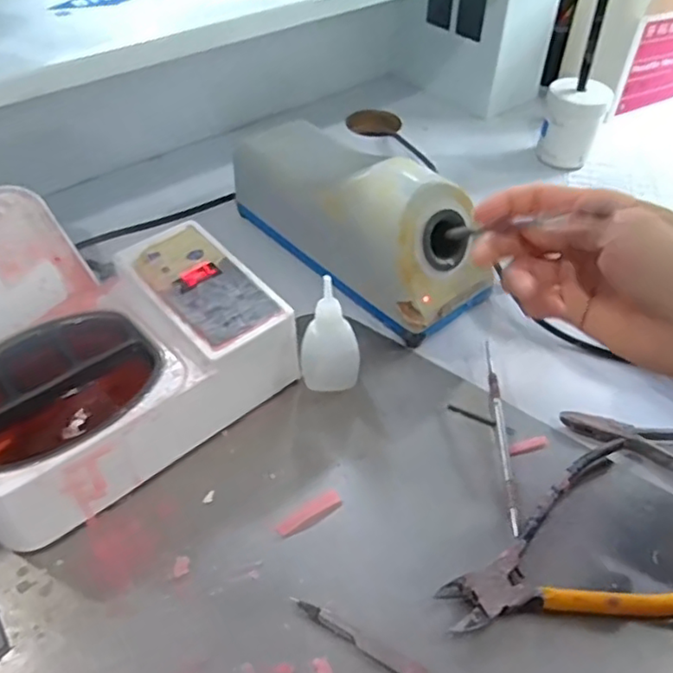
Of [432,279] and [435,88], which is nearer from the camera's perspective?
[432,279]

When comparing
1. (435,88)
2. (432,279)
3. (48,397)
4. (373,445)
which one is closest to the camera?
(48,397)

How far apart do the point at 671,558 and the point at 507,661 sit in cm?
11.0

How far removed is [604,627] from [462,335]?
0.205 m

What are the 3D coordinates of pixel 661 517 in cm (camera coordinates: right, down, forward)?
(17.9, 10.0, 33.4)

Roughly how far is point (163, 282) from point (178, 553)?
15.4 centimetres

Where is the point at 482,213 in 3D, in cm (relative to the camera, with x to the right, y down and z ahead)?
(8.3, -7.0, 34.7)

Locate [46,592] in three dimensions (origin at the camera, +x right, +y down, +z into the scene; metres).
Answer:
(-0.143, 0.126, 0.306)

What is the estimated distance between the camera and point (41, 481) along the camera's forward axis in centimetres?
29.6

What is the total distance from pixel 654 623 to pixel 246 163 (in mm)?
406

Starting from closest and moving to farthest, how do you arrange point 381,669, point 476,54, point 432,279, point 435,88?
point 381,669 < point 432,279 < point 476,54 < point 435,88

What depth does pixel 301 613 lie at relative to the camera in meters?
0.292

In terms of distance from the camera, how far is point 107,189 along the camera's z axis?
21.60 inches

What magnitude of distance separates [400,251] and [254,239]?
157mm

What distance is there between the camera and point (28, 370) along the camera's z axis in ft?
1.115

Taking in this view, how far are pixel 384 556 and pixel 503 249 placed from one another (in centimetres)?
17.7

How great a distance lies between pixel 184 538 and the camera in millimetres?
320

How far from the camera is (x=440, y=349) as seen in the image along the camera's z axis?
0.428 metres

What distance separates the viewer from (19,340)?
1.159 ft

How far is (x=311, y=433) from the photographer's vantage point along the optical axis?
1.222ft

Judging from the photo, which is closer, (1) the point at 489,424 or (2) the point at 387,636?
(2) the point at 387,636

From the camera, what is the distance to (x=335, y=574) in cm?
30.5

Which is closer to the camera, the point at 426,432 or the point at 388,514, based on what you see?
the point at 388,514
